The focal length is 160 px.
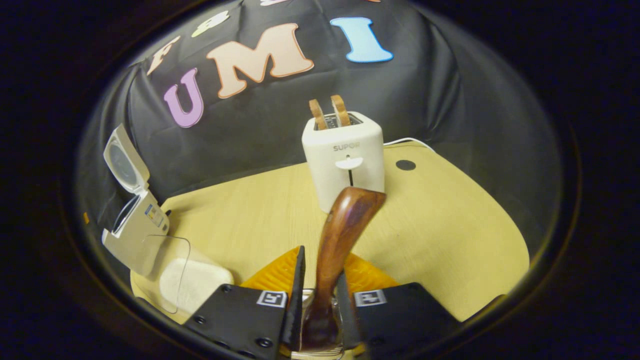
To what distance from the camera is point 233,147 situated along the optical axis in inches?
20.59

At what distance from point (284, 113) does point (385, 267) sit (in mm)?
553

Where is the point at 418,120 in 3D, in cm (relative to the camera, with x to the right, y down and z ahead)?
(37.9, -27.9, 49.3)

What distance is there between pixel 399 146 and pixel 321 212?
388mm

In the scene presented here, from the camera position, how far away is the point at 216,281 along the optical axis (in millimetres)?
175

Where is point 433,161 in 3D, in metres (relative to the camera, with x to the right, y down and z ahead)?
(0.335, -0.075, 0.388)

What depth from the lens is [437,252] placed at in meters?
0.187

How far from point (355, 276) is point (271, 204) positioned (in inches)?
12.41

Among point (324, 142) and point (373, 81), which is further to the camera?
point (373, 81)

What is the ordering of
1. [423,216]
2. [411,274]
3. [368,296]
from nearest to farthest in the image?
[368,296] < [411,274] < [423,216]

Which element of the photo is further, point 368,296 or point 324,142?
point 324,142

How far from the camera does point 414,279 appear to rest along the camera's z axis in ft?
0.539

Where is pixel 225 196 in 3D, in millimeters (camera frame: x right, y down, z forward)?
(-297, 45, 436)

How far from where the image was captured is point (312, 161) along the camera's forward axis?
0.243m

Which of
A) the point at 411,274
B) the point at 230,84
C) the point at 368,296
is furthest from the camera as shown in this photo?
the point at 230,84

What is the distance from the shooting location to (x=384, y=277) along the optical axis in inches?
3.43

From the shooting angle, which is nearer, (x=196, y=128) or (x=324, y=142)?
(x=324, y=142)

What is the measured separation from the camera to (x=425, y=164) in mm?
385

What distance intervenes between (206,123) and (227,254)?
1.693 ft

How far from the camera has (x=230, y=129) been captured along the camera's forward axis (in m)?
0.480

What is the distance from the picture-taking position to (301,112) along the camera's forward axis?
491mm

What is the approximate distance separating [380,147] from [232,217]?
14.69 inches

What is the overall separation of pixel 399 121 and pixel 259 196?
21.74 inches
